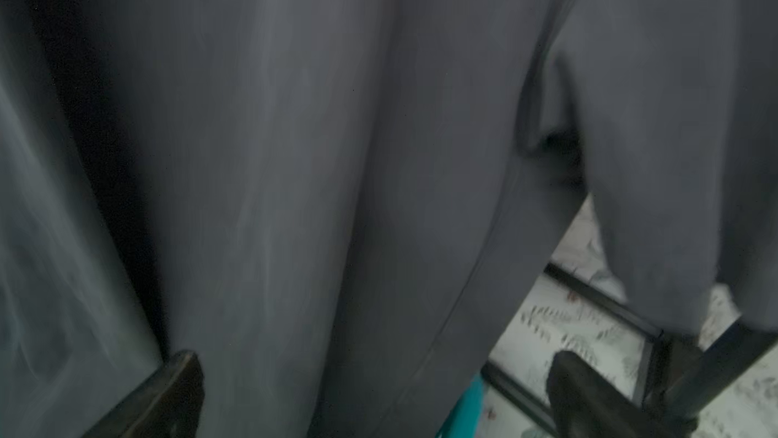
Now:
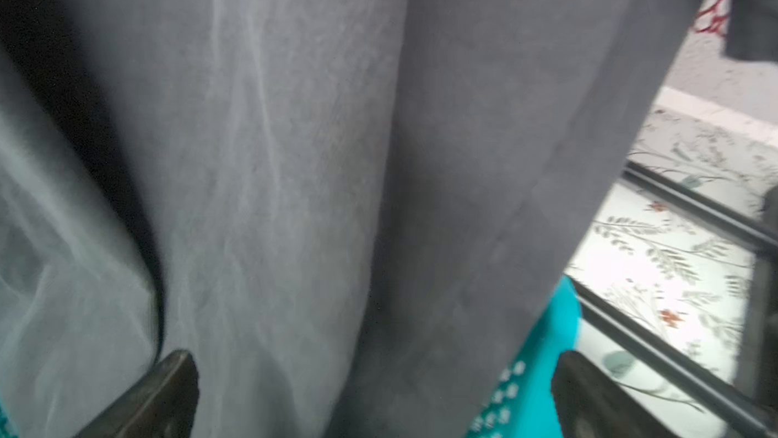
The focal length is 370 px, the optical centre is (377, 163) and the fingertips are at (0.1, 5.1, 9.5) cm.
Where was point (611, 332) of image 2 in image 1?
[527, 411]
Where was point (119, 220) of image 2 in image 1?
[141, 306]
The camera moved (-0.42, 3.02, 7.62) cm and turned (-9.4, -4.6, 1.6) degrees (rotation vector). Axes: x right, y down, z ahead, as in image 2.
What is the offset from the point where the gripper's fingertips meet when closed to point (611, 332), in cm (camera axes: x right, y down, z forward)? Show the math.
Match in image 1: (527, 411)
Lens distortion: small
With the camera's turn undone = (527, 411) rotated by (9.4, 4.6, -1.6) degrees = (553, 334)
Shift in x = 553 - 611 = -58 px
Pixels from centre = 553 - 377 = 176 px
Depth = (focal length * move right - pixels from centre * move ahead) / shift = (370 * (-0.42) - 176 * 7.62) / (-58) = (-155.4 - 1341.12) / (-58) = -1496.52 / (-58) = 25.8 cm
Right of the camera ~ 16.4 cm
Down from the camera ~ 11.1 cm
Offset = (right, down, depth) - fingertips = (16.4, 11.1, 25.8) - (0.1, 5.1, 9.5) = (16.3, 6.0, 16.3) cm
Would the fingertips close on that exact spot? no
